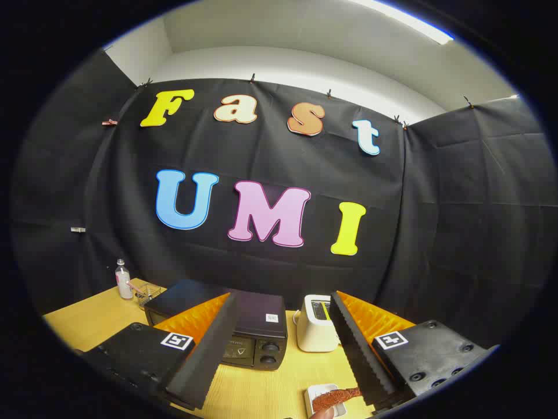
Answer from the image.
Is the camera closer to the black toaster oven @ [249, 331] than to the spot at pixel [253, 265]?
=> Yes.
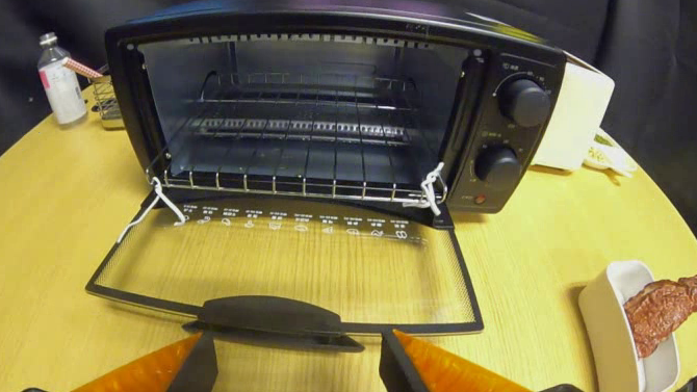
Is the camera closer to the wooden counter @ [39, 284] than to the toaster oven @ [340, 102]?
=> Yes.
